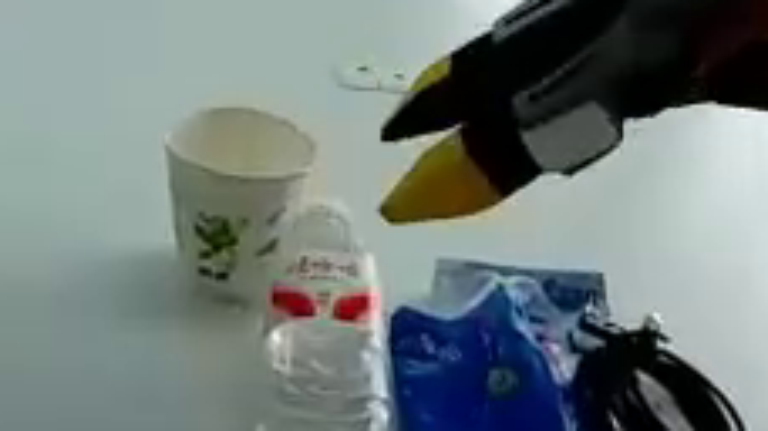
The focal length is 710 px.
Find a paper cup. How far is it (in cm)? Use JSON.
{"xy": [220, 234], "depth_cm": 32.7}
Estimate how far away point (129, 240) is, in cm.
37.2
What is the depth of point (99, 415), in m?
0.273
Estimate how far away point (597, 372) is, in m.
0.342
